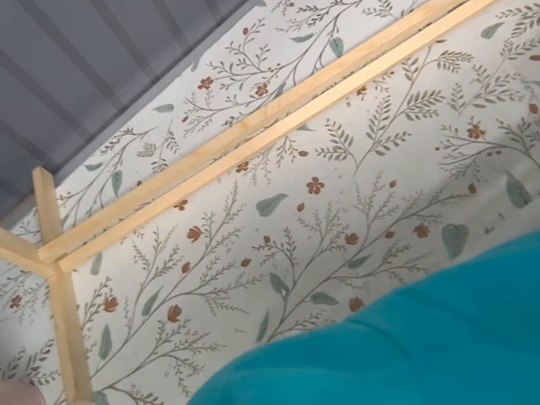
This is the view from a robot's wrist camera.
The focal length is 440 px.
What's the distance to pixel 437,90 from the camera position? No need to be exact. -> Somewhere near 16 inches.
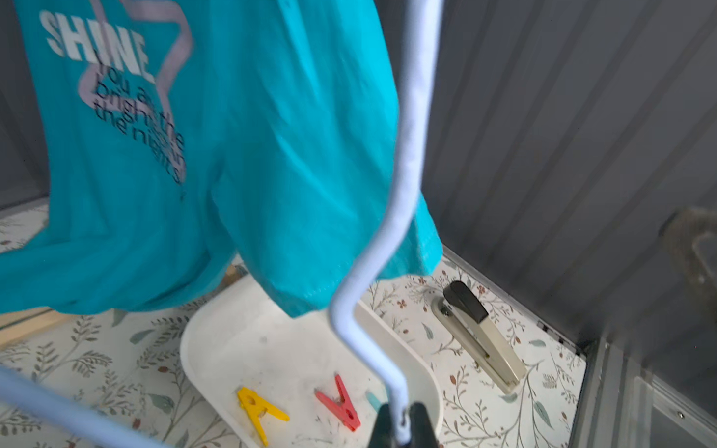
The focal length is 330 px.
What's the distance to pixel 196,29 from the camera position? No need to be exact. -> Somewhere near 9 inches.
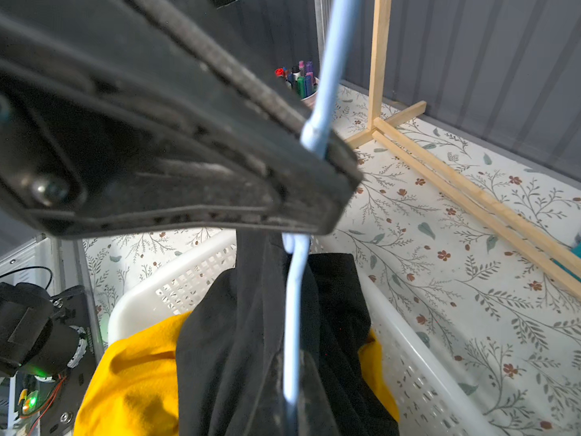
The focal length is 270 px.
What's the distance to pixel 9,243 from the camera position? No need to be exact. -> Somewhere near 22 inches.
